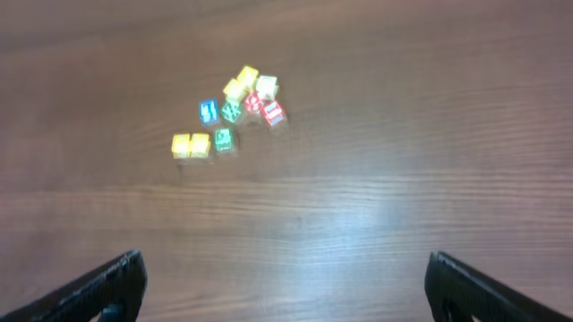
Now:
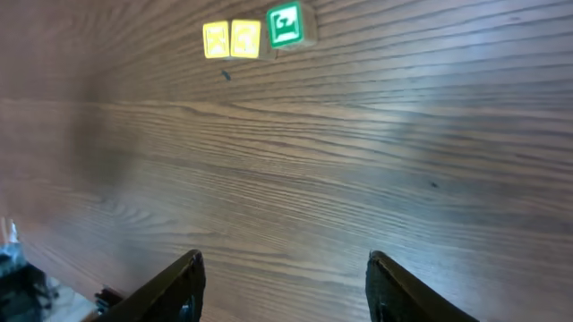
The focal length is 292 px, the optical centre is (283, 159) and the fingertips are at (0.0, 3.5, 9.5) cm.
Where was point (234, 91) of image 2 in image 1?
[183, 176]
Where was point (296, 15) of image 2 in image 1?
[229, 132]
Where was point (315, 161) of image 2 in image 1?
[231, 215]
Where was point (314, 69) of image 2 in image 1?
[235, 163]
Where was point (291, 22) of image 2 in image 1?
[226, 135]
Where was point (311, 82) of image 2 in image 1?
[233, 170]
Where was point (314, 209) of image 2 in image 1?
[227, 249]
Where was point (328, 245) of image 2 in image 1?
[237, 277]
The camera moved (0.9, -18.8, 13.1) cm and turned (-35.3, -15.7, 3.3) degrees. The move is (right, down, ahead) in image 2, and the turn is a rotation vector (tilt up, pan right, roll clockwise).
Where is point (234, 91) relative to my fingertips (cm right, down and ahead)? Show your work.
In image 1: (183, 176)
Lens distortion: small
With the camera's turn undone = (183, 176) rotated by (35.3, 15.7, -3.3) degrees = (256, -15)
Parallax in y = -15 - 91 = -106 px
Pixels from centre = -15 - 159 = -174 px
Depth = (focal length * move down - pixels from centre * move ahead) / parallax = (292 * (-18.8) - (-174) * 13.1) / (-106) = (-5489.6 - (-2279.4)) / (-106) = -3210.2 / (-106) = 30.3 cm
Right of the camera = (x - centre x) * depth / focal length = (234 - 283) * 30.3 / 292 = -5.1 cm
Down from the camera = (y - centre y) * depth / focal length = (91 - 159) * 30.3 / 292 = -7.1 cm
From the fingertips = (right, down, depth) - fingertips = (-5.1, -7.1, 30.3) - (0.0, 3.5, 9.5) = (-5.1, -10.6, 20.8) cm
Between the fingers? no
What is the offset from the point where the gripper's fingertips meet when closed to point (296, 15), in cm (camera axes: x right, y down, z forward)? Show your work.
In image 1: (229, 132)
Lens distortion: small
With the camera's turn undone = (229, 132) rotated by (35.3, 15.7, -3.3) degrees = (300, -88)
Parallax in y = -88 - 15 = -103 px
Pixels from centre = -88 - 159 = -247 px
Depth = (focal length * move down - pixels from centre * move ahead) / parallax = (292 * (-18.8) - (-247) * 13.1) / (-103) = (-5489.6 - (-3235.7)) / (-103) = -2253.9 / (-103) = 21.9 cm
Right of the camera ≈ 1.0 cm
Down from the camera ≈ -10.9 cm
From the fingertips = (right, down, depth) - fingertips = (1.0, -10.9, 21.9) - (0.0, 3.5, 9.5) = (1.0, -14.4, 12.4) cm
Between the fingers? no
